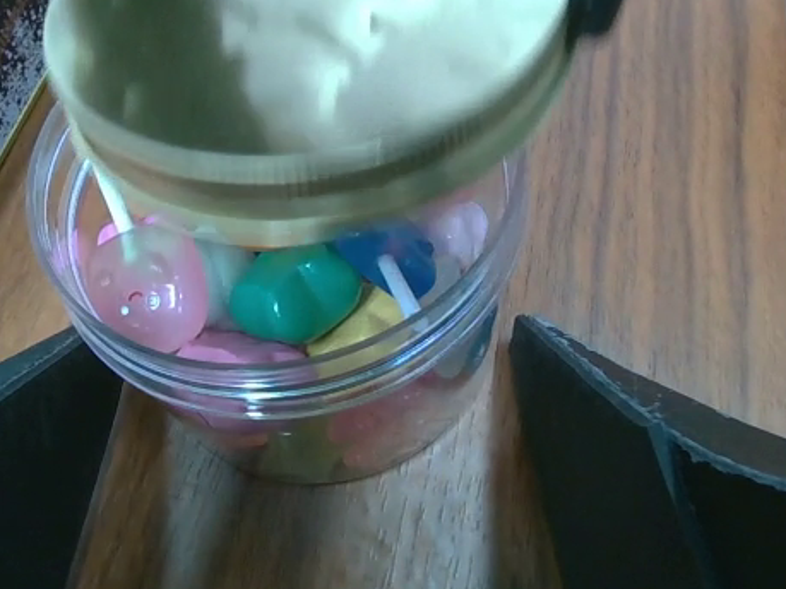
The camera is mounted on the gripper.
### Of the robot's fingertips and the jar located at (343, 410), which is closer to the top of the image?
The robot's fingertips

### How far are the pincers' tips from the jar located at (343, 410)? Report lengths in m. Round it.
About 0.04 metres

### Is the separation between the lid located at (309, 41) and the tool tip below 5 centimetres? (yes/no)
No

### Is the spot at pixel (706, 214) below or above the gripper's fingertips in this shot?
Above

